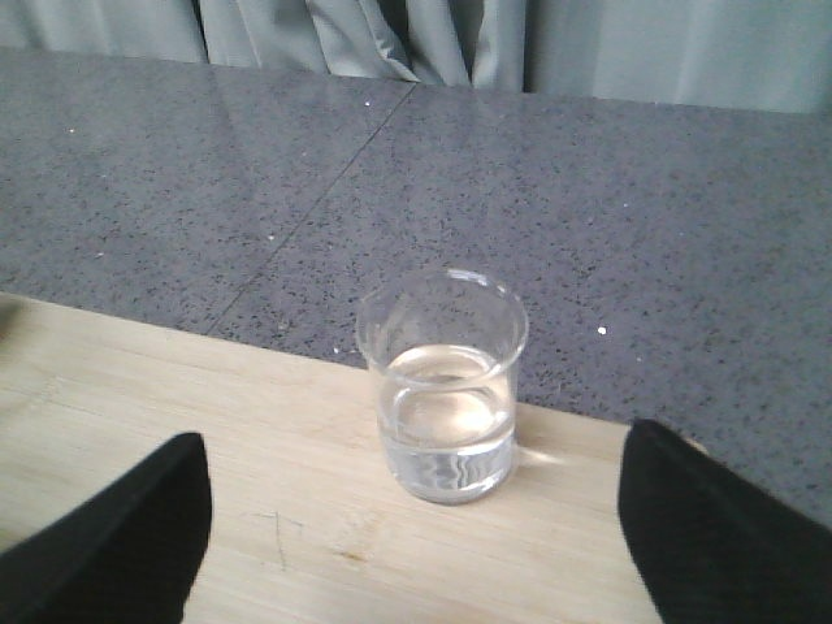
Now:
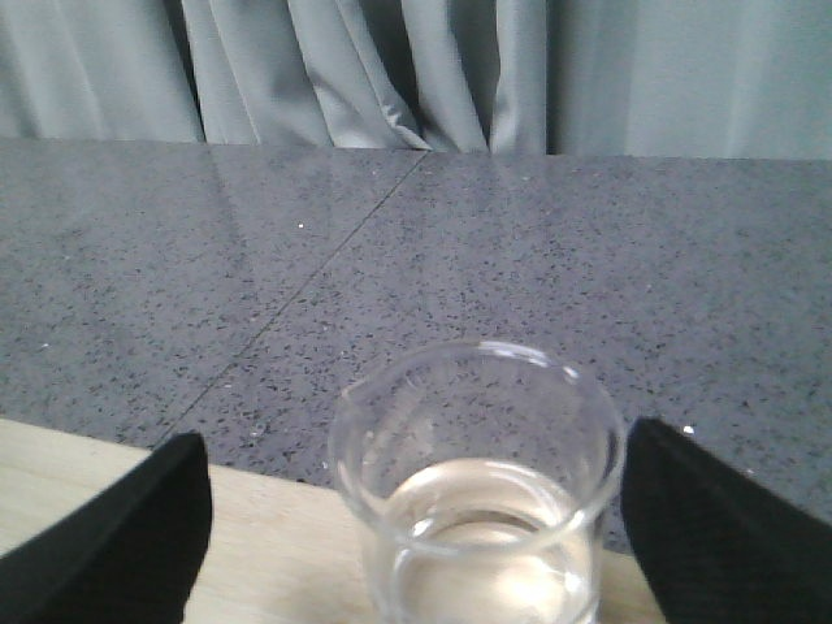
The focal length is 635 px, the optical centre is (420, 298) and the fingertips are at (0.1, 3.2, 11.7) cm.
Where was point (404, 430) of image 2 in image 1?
[399, 325]
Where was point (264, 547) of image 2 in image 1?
[301, 400]
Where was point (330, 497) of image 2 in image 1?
[344, 369]
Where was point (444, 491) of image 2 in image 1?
[424, 363]
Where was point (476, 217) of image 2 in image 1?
[456, 152]
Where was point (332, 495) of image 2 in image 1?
[345, 368]
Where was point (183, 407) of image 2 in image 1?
[224, 306]
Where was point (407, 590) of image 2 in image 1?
[402, 412]
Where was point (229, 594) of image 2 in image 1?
[281, 427]
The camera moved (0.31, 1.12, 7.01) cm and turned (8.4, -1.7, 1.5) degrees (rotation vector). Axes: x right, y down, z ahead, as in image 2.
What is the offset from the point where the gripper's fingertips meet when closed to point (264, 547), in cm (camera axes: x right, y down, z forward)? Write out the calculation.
Same point in image 1: (301, 400)
Lens distortion: small
With the camera's turn undone = (301, 400) rotated by (-8.4, 1.7, -1.5) degrees = (321, 501)
Shift in x = 321 − 264 = 57 px
Pixels from centre = 321 − 420 = -99 px
Depth = (focal length × move right − pixels from centre × move ahead) ÷ shift = (635 × 0.31 − (-99) × 7.01) ÷ 57 = (196.85 − (-693.99)) ÷ 57 = 890.84 ÷ 57 = 15.6 cm
Right of the camera = (x − centre x) × depth ÷ focal length = (264 − 420) × 15.6 ÷ 635 = -3.8 cm
Down from the camera = (y − centre y) × depth ÷ focal length = (547 − 298) × 15.6 ÷ 635 = 6.1 cm
From the fingertips = (right, down, depth) − fingertips = (-3.8, 6.1, 15.6) − (0.1, 3.2, 11.7) = (-3.9, 2.9, 3.9) cm
Is that point where the fingertips would close? no
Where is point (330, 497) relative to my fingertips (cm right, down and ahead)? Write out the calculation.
Same point in image 1: (344, 369)
Lens distortion: small
With the camera's turn undone = (344, 369) rotated by (-8.4, 1.7, -1.5) degrees = (364, 467)
Shift in x = 364 − 330 = 34 px
Pixels from centre = 364 − 420 = -56 px
Depth = (focal length × move right − pixels from centre × move ahead) ÷ shift = (635 × 0.31 − (-56) × 7.01) ÷ 34 = (196.85 − (-392.56)) ÷ 34 = 589.41 ÷ 34 = 17.3 cm
Right of the camera = (x − centre x) × depth ÷ focal length = (330 − 420) × 17.3 ÷ 635 = -2.5 cm
Down from the camera = (y − centre y) × depth ÷ focal length = (497 − 298) × 17.3 ÷ 635 = 5.4 cm
From the fingertips = (right, down, depth) − fingertips = (-2.5, 5.4, 17.3) − (0.1, 3.2, 11.7) = (-2.6, 2.2, 5.6) cm
Is that point where the fingertips would close? no
